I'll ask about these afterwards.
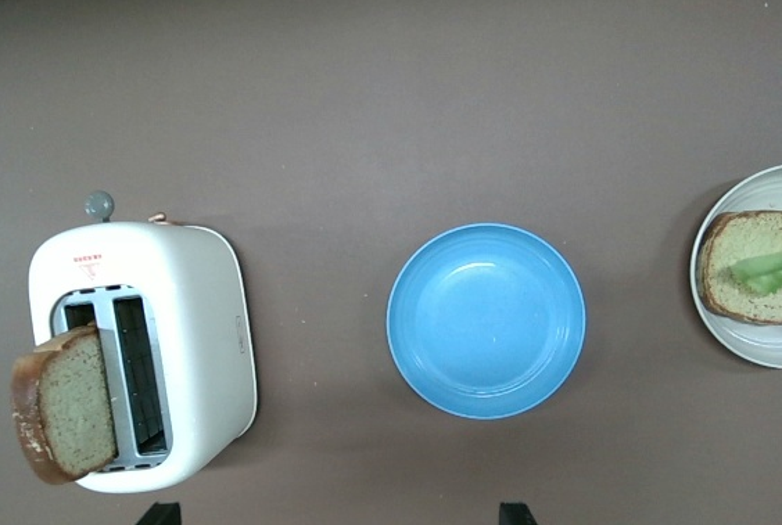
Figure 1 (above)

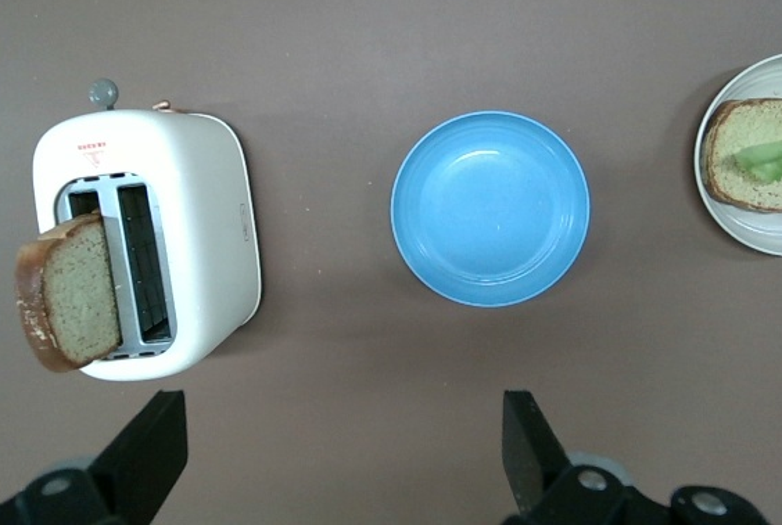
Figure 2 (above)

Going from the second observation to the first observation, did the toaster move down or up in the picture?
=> Down.
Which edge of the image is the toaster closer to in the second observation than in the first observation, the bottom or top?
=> Top.
